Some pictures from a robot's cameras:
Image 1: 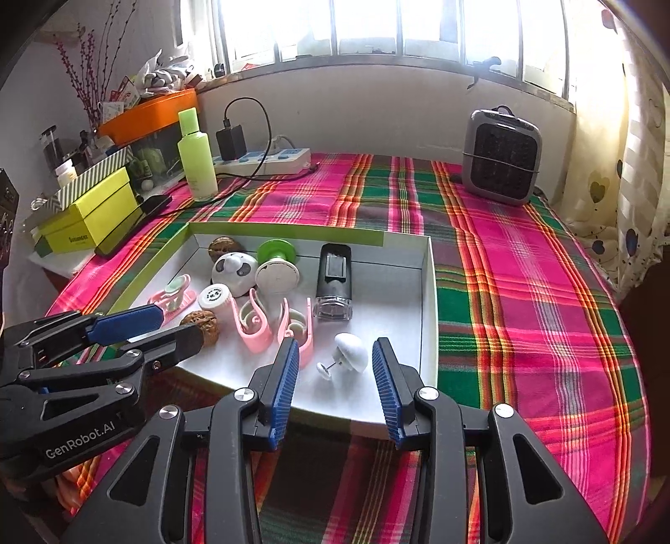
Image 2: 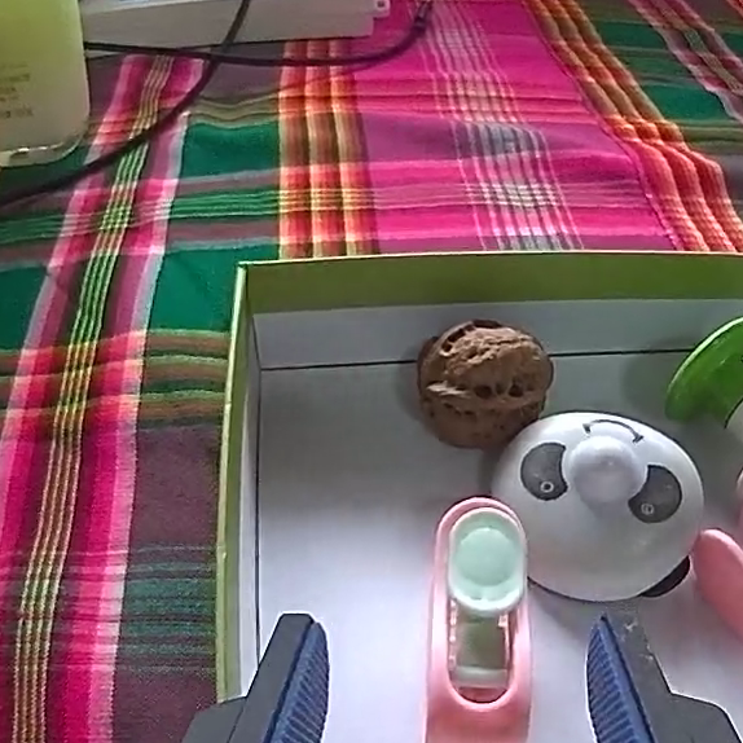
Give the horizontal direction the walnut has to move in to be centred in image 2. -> left
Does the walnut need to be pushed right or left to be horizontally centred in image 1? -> right
